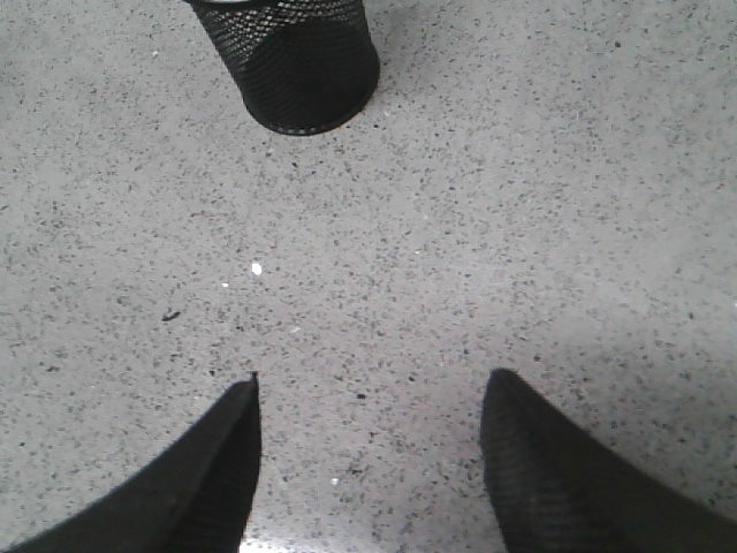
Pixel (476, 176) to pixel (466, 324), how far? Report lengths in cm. 7.7 centimeters.
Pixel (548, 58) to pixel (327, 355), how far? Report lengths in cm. 19.4 centimeters.
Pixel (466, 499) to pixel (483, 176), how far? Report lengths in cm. 14.9 centimeters.
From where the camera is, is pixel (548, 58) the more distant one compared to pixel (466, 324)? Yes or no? Yes.
